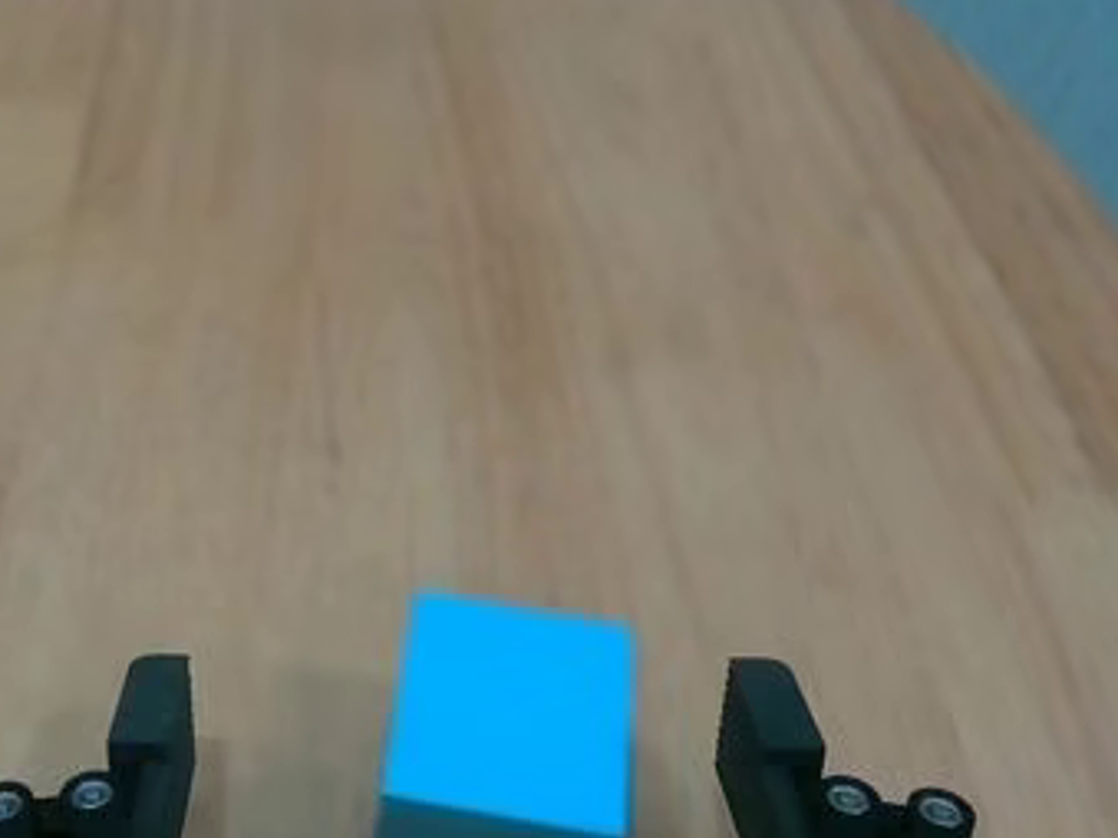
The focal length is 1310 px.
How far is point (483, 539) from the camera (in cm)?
22.0
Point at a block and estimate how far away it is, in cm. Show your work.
Position in the image: (516, 697)
Opposite edges: (391, 742), (629, 781)
Apparent size = √((629 - 391)² + (781 - 742)²) = 241 px
True size ≈ 3.0 cm
Distance from the camera = focal length × true size / apparent size = 1310 × 3.0 / 241 = 16.3 cm
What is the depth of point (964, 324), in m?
0.265
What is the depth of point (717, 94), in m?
0.318
